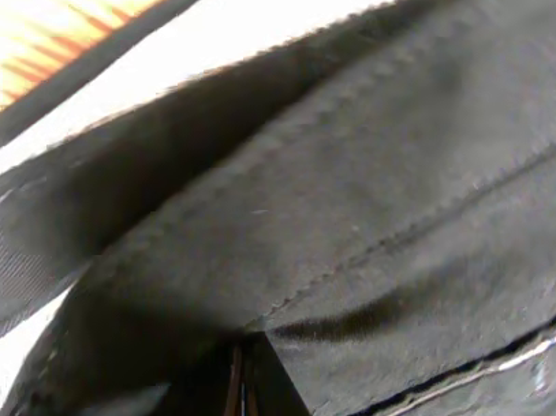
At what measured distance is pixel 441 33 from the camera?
0.279 ft

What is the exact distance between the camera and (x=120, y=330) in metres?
0.08

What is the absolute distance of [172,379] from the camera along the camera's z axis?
8.9 cm

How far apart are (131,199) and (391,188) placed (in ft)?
0.17

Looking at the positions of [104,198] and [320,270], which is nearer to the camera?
[104,198]

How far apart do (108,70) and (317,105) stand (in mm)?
35

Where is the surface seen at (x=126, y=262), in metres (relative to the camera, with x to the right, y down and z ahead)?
(-0.028, 0.010, 0.080)

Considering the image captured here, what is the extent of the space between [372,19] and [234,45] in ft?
0.08

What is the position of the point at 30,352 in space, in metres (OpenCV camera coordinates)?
(-0.045, 0.027, 0.078)

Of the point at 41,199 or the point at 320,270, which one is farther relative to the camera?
the point at 320,270

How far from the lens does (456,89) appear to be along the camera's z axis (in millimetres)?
92

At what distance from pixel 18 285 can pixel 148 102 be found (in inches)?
1.50

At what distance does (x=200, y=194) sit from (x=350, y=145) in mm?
30

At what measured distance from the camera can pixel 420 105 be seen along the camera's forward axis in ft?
0.29

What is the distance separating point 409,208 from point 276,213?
0.106ft

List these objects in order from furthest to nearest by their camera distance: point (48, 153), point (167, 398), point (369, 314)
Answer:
point (369, 314), point (167, 398), point (48, 153)

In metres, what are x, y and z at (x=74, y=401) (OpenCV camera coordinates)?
(-0.039, 0.038, 0.083)

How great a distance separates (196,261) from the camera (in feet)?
0.28

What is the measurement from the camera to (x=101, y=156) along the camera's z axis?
0.227 feet

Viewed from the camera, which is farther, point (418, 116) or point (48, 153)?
point (418, 116)

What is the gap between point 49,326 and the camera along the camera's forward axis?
0.08 metres

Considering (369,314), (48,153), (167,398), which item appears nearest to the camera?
(48,153)

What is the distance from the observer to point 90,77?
6.3 centimetres
